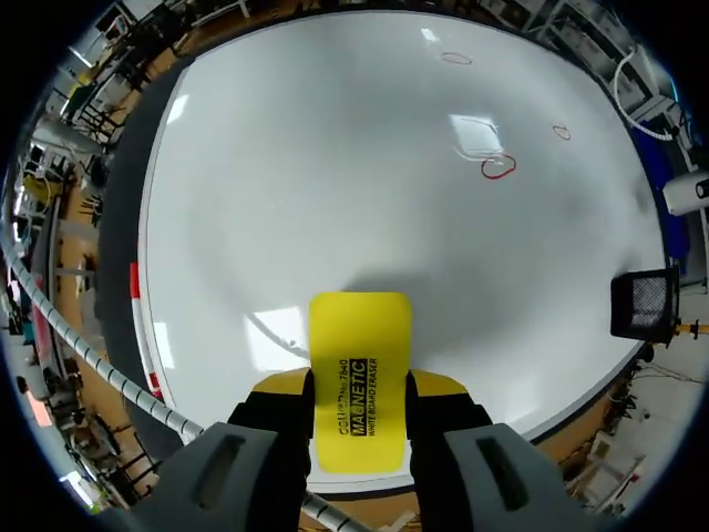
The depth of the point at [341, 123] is 16.5 centimeters.
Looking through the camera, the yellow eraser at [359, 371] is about 9.4 centimeters away.
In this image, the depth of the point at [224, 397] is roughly 15.2 centimeters.
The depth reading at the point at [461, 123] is 16.4 centimeters.
